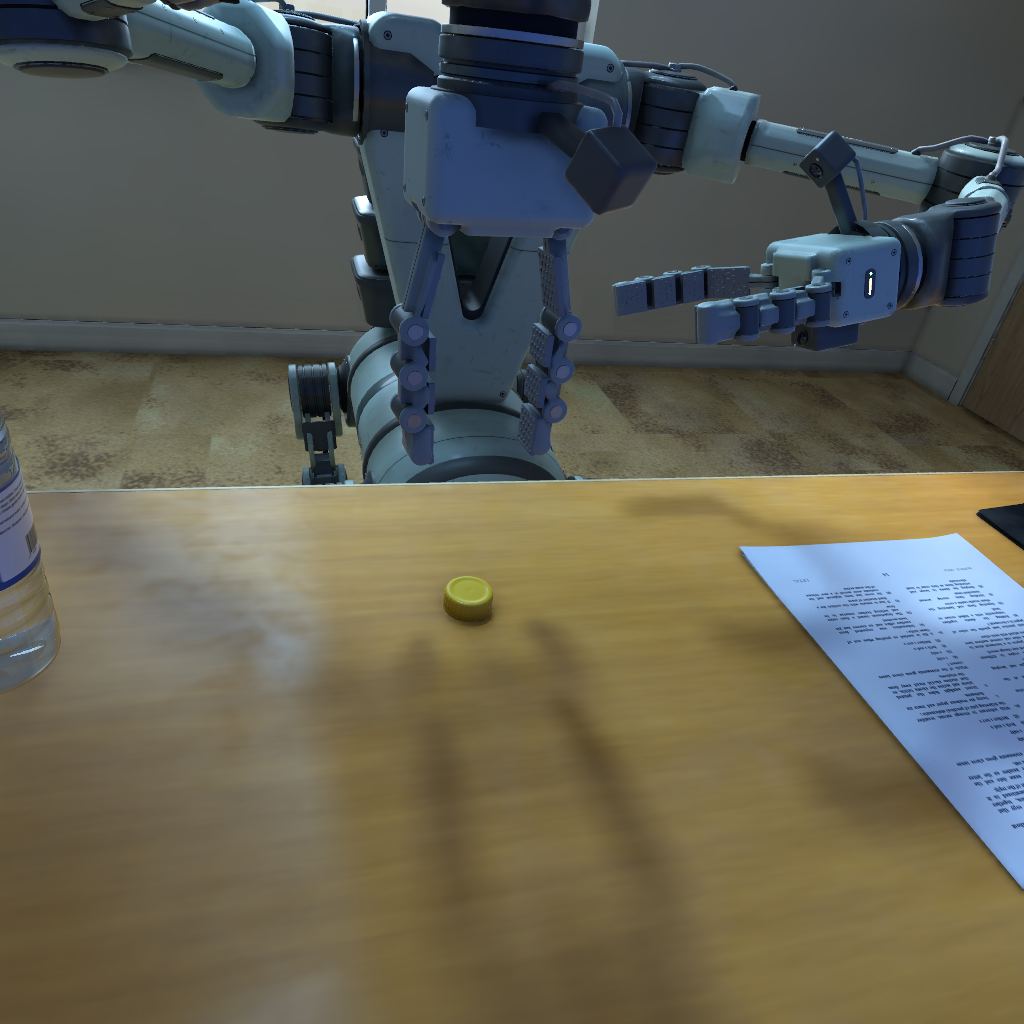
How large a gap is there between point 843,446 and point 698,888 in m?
2.551

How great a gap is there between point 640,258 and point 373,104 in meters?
2.168

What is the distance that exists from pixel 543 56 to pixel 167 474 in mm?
1840

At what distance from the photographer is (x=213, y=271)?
243.0 cm

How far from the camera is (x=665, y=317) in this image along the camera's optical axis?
9.642ft

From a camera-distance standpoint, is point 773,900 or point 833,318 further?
point 833,318

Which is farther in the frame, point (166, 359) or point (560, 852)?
point (166, 359)

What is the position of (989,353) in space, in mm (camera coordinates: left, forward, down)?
(-1897, 2978, -630)

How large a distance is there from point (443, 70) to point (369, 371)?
2.727ft

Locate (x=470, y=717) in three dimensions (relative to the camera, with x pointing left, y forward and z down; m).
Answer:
(0.022, 0.404, 0.111)

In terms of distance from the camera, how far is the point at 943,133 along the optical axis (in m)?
2.806

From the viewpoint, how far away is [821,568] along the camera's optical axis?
0.567 metres

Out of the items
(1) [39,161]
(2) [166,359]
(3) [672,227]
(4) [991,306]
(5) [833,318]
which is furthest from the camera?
(4) [991,306]

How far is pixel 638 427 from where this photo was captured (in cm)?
252.6

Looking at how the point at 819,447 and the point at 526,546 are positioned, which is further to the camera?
the point at 819,447

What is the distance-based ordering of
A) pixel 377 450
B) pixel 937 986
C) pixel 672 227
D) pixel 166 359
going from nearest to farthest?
pixel 937 986, pixel 377 450, pixel 166 359, pixel 672 227

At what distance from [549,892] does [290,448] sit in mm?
1920

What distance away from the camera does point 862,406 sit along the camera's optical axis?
9.735 feet

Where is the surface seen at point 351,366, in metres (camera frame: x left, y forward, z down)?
(0.261, 1.218, -0.236)

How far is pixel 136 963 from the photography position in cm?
28.2

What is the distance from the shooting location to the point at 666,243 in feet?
9.088

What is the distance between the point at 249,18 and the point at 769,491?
0.628m

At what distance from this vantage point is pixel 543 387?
41.4cm
